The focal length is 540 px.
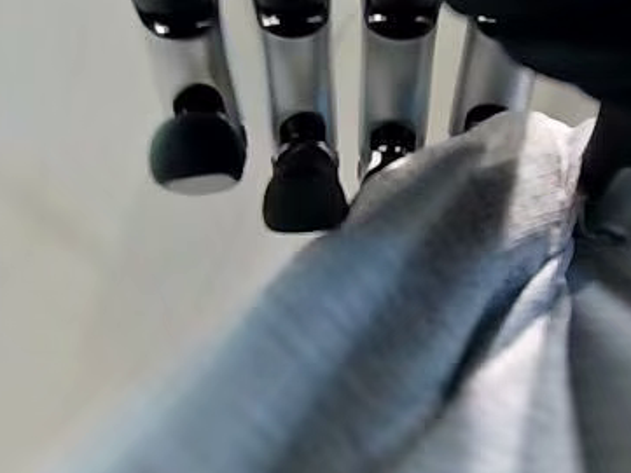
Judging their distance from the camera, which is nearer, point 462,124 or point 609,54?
point 609,54

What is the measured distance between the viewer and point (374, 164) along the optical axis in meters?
0.127

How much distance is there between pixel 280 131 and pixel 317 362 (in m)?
0.069

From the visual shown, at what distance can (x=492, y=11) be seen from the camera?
2.74 inches

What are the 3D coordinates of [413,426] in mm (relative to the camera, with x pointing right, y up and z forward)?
(14, -28, 77)

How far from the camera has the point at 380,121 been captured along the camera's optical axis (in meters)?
0.128

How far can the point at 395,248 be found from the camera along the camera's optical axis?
8.8 centimetres

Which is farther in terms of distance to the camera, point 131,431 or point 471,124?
point 471,124

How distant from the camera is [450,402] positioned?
0.256 feet

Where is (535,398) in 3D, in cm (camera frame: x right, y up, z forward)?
(3.2, -2.4, 7.6)

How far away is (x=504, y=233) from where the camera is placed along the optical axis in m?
0.091

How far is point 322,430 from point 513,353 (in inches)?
1.22

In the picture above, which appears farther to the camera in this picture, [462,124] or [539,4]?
[462,124]

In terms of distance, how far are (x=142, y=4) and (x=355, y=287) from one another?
0.062 metres

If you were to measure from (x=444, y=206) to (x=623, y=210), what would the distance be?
0.032 metres

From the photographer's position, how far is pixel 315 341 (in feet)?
0.269

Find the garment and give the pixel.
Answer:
(476, 416)

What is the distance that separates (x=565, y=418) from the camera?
7.5cm
